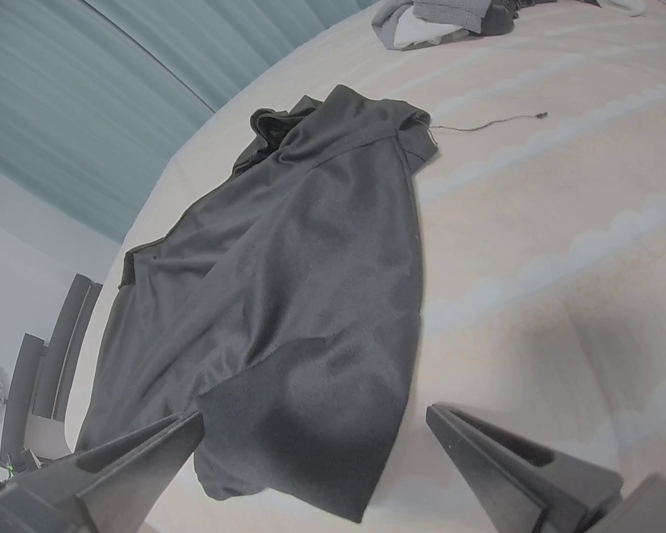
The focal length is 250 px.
[request] From the viewpoint of this shot, is the point at (187,189) under 40 in away? Write 1 for yes and 0 for no.
[reply] 1
[request] Is the point at (460,197) further away from the camera than the point at (100,279)? Write 1 for yes and 0 for no.
[reply] 0
[request] How far is the point at (152,284) from me, looking through this camera (inches)? Round it. Just the number.
[reply] 12
